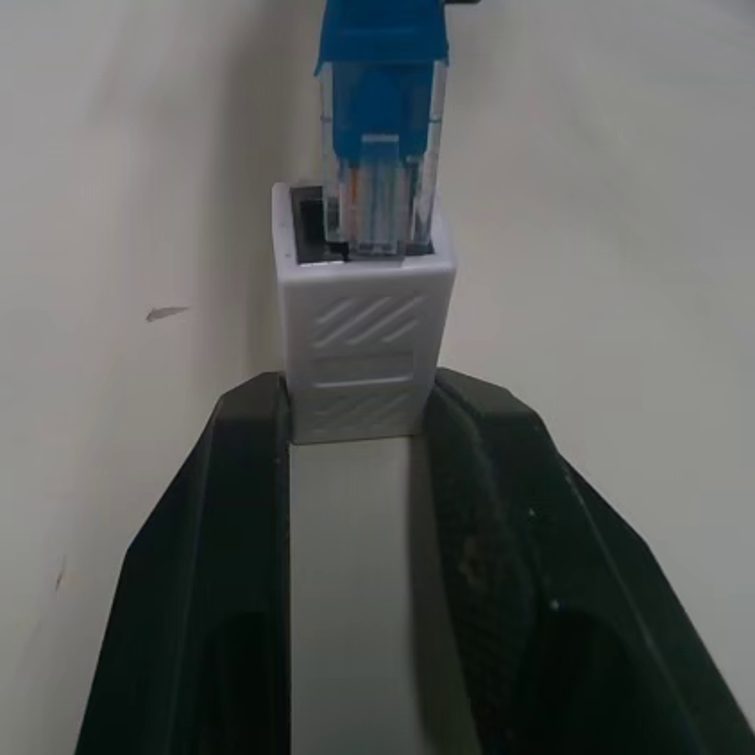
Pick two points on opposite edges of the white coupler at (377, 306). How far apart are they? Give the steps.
Real size ~ 1.9 cm
Opposite edges: (283, 315), (447, 301)
Apparent size = sqrt((447 - 283)**2 + (315 - 301)**2) = 165 px
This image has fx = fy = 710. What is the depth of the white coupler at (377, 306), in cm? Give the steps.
Distance = focal length * real size / apparent size = 710 * 1.9 / 165 = 8.2 cm
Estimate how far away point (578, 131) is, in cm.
15.0
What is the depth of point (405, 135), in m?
0.074
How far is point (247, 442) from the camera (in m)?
0.074
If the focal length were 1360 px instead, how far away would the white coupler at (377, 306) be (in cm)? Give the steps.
Distance = focal length * real size / apparent size = 1360 * 1.9 / 165 = 15.7 cm
